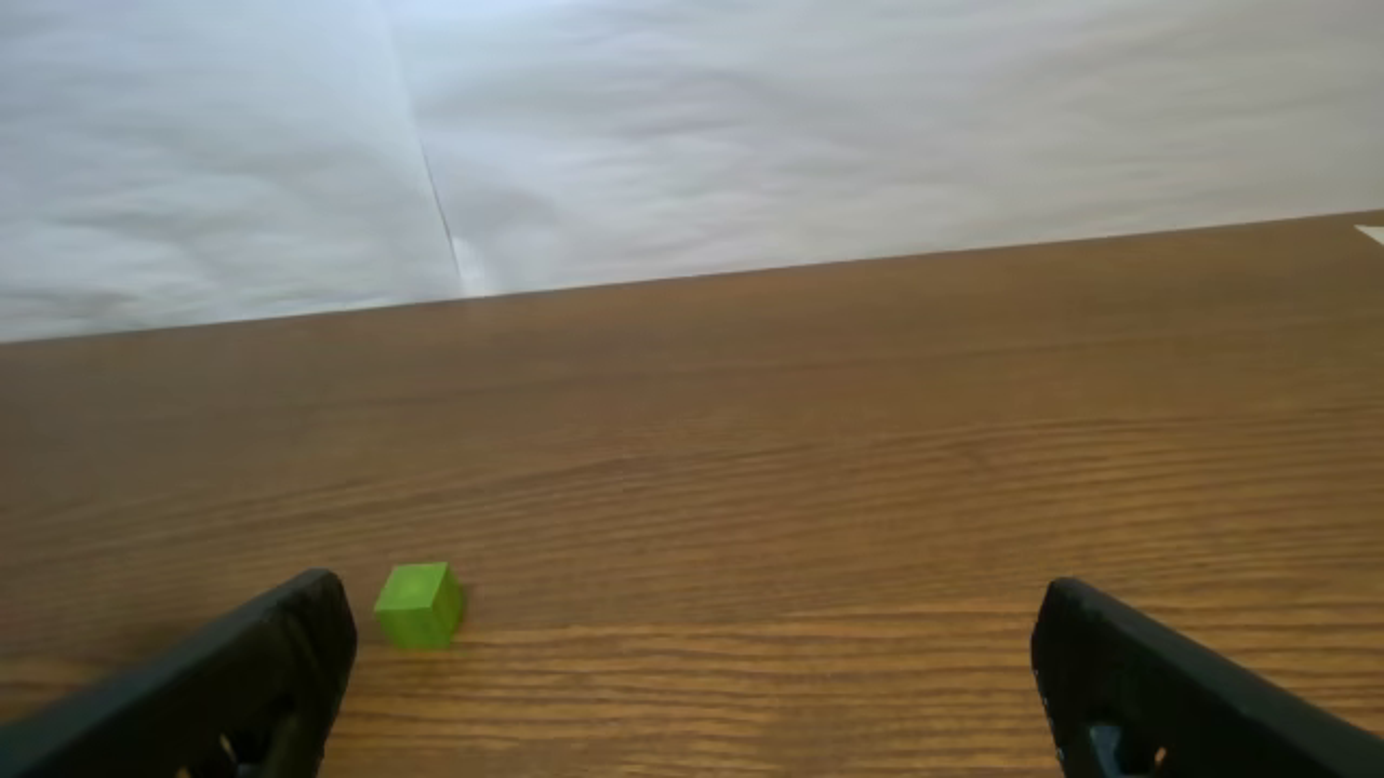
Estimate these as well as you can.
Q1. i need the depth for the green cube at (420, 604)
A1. 31.4 centimeters.

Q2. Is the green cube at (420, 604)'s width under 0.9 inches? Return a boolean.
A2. False

